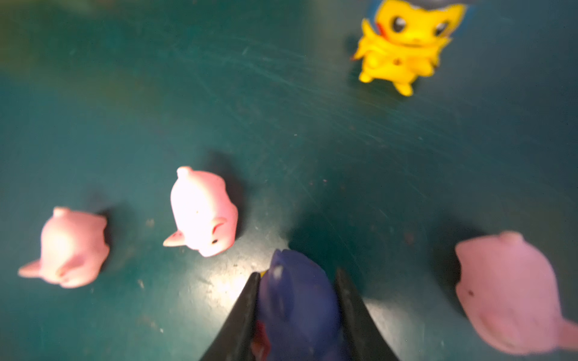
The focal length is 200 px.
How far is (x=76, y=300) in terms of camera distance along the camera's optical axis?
146 millimetres

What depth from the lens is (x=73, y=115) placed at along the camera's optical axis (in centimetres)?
15.8

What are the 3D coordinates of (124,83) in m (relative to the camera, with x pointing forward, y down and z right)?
(0.151, -0.060, -0.124)

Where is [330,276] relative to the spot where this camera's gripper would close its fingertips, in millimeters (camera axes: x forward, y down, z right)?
(22, 7, 23)

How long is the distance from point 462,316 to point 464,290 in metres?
0.020

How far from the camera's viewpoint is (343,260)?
0.117 m

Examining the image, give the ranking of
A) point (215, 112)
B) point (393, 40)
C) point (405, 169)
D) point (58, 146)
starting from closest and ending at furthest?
1. point (393, 40)
2. point (405, 169)
3. point (215, 112)
4. point (58, 146)

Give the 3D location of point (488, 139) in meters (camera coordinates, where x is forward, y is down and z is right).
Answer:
(0.108, -0.015, 0.106)

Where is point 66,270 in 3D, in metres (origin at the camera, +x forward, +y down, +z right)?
(0.120, 0.056, -0.132)

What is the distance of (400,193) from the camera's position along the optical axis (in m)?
0.114

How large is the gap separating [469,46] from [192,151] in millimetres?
176

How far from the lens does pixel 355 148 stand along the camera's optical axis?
11.9cm

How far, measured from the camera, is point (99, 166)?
0.493ft

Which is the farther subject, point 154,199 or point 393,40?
point 154,199

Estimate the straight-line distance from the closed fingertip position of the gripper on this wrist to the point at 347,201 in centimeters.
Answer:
5.3

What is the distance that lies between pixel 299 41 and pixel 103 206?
175mm

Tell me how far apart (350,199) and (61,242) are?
17.4 centimetres

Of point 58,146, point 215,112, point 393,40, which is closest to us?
point 393,40

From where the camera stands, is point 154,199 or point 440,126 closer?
point 440,126

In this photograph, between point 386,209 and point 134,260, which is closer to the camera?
point 386,209

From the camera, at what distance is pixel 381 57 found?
103 millimetres

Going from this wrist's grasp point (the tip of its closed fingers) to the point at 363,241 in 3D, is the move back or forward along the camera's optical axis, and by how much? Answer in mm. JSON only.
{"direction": "forward", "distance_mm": 20}

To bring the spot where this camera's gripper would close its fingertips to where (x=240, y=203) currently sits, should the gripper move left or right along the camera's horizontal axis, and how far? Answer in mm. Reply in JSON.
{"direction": "left", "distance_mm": 32}

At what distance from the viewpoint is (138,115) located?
5.79 inches

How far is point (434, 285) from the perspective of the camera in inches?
4.26

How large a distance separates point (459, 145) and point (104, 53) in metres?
0.250

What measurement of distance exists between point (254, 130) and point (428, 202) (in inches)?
4.28
